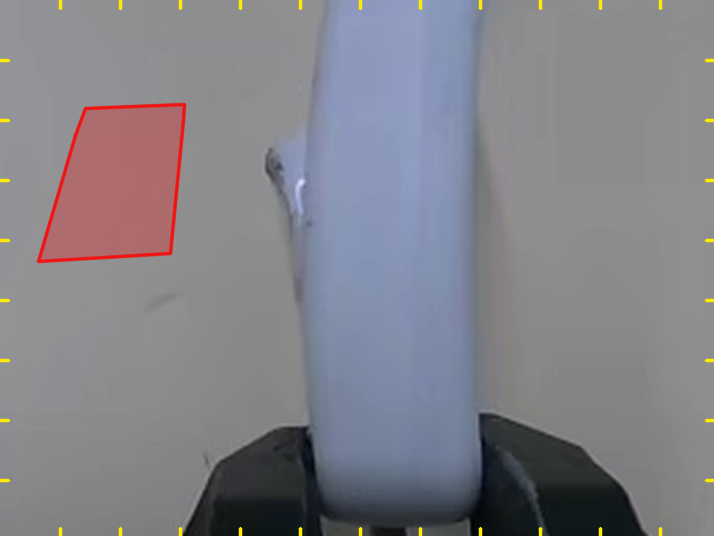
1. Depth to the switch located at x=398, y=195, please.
I'd say 89 mm.
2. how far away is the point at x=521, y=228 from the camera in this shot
Estimated at 115 mm.
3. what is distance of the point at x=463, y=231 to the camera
Roughly 89 mm from the viewpoint.
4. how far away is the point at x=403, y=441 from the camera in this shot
Estimated at 85 mm.
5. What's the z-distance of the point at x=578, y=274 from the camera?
It's roughly 114 mm from the lens.
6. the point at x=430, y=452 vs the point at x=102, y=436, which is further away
The point at x=102, y=436 sits farther back.
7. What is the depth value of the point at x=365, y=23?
94 mm, roughly.
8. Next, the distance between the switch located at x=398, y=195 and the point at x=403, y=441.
The distance is about 20 mm.
